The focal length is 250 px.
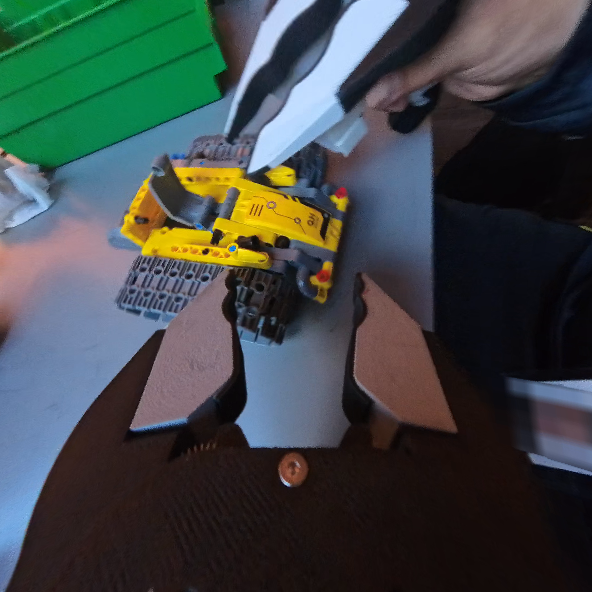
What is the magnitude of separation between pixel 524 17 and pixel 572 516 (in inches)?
11.50

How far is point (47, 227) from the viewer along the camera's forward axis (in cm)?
28.9

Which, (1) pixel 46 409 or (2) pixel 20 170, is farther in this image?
(2) pixel 20 170

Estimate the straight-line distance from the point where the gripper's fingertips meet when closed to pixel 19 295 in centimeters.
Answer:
30.5

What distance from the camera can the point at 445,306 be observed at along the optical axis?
24.4 centimetres

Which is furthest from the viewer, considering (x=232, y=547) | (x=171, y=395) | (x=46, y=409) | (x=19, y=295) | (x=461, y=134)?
(x=461, y=134)

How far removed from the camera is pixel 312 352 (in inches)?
6.81

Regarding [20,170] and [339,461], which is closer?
[339,461]

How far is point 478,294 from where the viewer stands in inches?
9.45

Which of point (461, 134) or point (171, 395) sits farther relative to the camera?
point (461, 134)

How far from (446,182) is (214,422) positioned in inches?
36.47

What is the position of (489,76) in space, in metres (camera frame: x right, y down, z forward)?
(0.115, -0.130, 0.147)

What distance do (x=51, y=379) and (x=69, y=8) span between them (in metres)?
0.484

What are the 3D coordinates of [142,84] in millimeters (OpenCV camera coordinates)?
(-167, -231, 271)

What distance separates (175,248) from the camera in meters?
0.162

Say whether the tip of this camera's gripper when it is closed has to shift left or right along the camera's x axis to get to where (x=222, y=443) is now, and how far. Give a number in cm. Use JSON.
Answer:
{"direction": "left", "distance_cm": 1.7}

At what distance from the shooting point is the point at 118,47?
0.240 metres

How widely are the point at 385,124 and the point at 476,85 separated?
0.085 metres

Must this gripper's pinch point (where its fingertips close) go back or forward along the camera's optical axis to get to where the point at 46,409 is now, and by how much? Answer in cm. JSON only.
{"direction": "forward", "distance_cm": 4.9}

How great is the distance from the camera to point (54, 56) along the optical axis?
23.5cm

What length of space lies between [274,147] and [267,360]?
13.6 cm

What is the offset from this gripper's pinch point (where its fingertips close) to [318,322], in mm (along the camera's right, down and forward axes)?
(17, 34, 27)

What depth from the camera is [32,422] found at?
0.200 meters

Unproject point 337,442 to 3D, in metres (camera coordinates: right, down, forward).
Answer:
(0.025, 0.089, 0.150)

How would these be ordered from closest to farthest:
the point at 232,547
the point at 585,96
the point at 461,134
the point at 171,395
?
the point at 232,547, the point at 171,395, the point at 585,96, the point at 461,134

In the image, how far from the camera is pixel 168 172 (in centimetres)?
15.9

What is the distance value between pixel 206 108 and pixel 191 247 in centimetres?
25.5
